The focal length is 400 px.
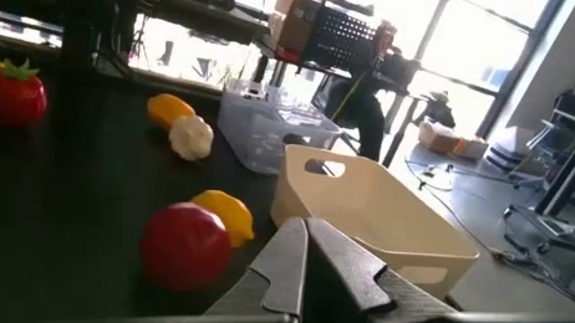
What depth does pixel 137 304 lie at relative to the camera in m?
0.282

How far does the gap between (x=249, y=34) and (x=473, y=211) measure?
9.694ft

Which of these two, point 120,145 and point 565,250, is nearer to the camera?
point 120,145

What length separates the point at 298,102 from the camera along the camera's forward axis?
732 mm

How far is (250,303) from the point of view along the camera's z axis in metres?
0.061

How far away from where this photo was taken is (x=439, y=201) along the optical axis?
3.360 m

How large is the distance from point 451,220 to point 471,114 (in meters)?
2.359

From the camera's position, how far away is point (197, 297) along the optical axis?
31.0cm

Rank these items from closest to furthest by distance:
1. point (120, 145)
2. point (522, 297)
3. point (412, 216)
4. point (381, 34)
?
point (412, 216), point (120, 145), point (522, 297), point (381, 34)

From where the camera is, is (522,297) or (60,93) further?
(522,297)

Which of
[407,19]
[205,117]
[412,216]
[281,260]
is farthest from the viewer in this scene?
[407,19]

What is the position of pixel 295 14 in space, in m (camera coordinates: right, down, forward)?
(0.045, -0.877, 2.410)

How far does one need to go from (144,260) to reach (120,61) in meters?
0.539

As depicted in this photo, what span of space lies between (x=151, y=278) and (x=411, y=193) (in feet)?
0.938

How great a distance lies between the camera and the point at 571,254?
3082 millimetres

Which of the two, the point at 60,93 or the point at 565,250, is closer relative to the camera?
the point at 60,93

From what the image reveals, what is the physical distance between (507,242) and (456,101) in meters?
2.213

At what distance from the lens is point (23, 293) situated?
10.11 inches

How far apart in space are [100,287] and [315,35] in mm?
2333

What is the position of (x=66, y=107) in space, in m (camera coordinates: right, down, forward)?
(-0.303, -0.074, 0.540)

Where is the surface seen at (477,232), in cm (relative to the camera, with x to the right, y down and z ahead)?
(140.2, 53.1, 302.8)

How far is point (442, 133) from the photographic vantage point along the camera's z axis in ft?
15.275

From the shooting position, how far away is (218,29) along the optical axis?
1072 mm
